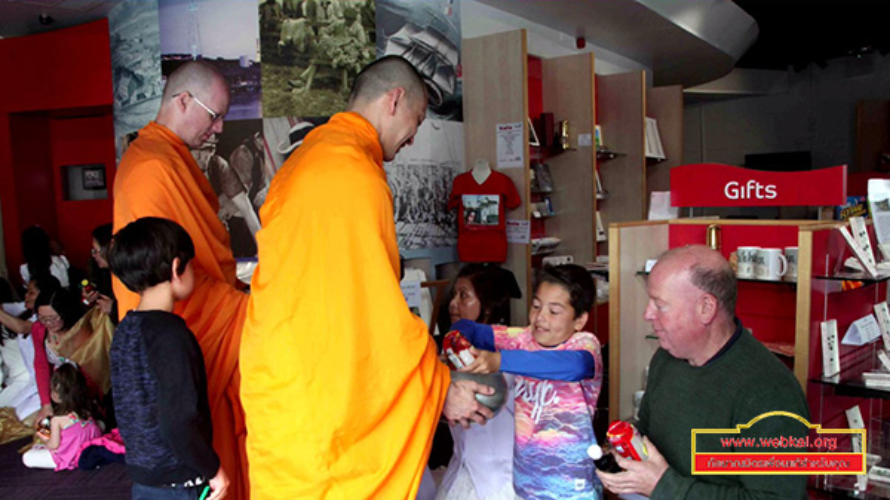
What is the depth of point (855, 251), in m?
2.398
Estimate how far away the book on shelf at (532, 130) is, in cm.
585.2
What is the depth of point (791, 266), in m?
2.521
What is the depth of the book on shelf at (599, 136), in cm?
701.2
